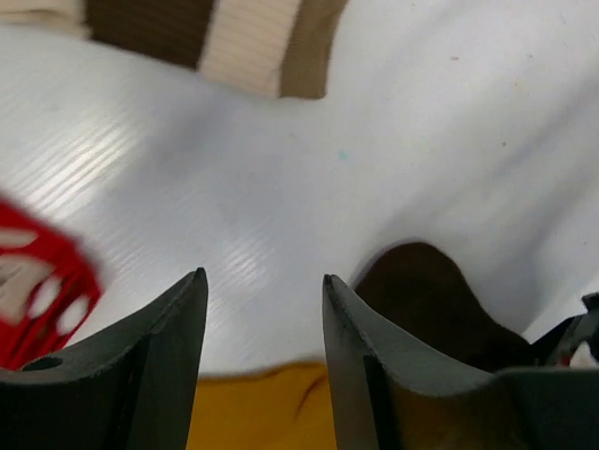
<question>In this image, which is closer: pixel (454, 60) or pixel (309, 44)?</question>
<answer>pixel (309, 44)</answer>
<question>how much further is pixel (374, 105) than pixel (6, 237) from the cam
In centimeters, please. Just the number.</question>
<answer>6.3</answer>
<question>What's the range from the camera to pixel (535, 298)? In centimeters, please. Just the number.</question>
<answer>37.7</answer>
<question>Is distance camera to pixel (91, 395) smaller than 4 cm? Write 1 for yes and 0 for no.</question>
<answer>0</answer>
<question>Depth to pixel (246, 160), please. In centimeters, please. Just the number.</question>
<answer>27.7</answer>
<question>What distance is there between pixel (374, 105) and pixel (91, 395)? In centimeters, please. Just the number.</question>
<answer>27.0</answer>
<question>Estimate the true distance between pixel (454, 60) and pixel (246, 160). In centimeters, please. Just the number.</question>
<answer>16.1</answer>
